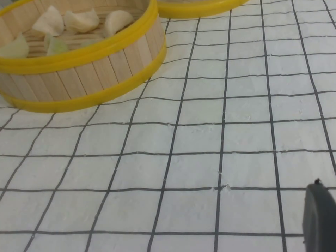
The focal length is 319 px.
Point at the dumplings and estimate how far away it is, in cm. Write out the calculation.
Pixel: (81, 20)
Opposite edges: (81, 12), (82, 32)
Apparent size = sqrt((82 - 81)^2 + (32 - 12)^2) = 20 px
Real size ≈ 2.7 cm
Distance = focal length * real size / apparent size = 319 * 2.7 / 20 = 43.1 cm
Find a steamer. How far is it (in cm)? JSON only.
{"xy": [84, 77], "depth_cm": 35.3}
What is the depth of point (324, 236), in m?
0.082
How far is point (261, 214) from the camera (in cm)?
24.9
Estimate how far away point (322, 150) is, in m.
0.290
